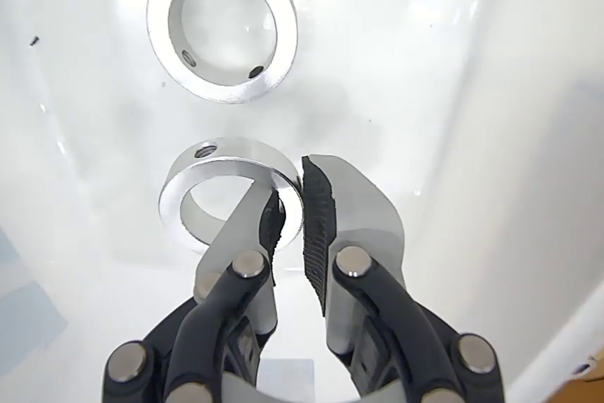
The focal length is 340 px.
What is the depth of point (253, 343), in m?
0.09
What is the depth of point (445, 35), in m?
0.13
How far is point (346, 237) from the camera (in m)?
0.10
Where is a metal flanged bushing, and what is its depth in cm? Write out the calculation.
Location: (198, 76)
Opposite edges: (147, 25), (297, 25)
Size in pixels = 297 - 147 = 150 px
Physical size ≈ 4.9 cm
Distance from the camera = focal length × physical size / size in pixels = 340 × 4.9 / 150 = 11.1 cm
